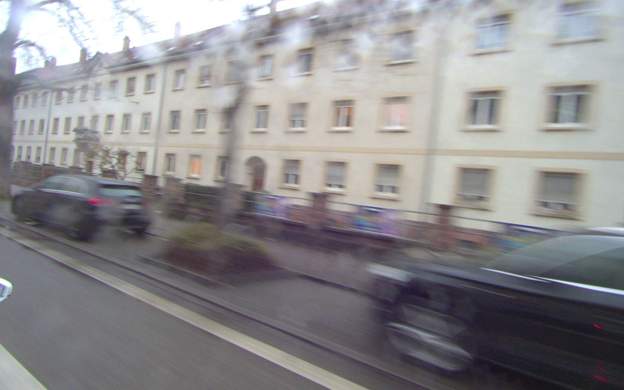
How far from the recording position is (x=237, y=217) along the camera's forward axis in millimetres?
11291

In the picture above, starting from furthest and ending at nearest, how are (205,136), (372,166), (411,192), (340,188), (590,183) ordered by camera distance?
(205,136) > (340,188) > (372,166) > (411,192) > (590,183)

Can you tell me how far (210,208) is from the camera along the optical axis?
12392 millimetres

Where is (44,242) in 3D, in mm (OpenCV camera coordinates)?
(-5926, 816, 7051)

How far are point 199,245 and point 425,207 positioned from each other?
409 inches

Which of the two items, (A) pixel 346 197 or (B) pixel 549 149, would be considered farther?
(A) pixel 346 197

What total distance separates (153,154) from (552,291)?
26082 millimetres

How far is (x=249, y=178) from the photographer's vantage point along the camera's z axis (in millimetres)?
19621

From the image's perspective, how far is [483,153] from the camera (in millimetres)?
12738

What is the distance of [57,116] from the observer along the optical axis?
3321 centimetres

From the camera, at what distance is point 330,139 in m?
16.4

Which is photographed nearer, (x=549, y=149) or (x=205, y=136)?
(x=549, y=149)

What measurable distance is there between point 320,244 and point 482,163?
7824 millimetres

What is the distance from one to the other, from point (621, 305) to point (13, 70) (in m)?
16.7

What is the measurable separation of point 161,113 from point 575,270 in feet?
85.5

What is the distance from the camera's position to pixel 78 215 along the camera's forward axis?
7360 millimetres

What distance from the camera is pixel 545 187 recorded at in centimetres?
1178

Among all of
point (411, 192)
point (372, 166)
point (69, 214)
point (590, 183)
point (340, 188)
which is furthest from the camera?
point (340, 188)

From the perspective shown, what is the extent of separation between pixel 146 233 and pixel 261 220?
3.45 m

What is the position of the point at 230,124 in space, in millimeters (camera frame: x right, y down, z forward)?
(-1581, -1456, 6145)

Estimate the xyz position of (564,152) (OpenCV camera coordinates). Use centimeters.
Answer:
(893, -175, 1140)

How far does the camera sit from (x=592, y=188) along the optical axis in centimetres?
1095

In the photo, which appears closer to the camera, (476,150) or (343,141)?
(476,150)
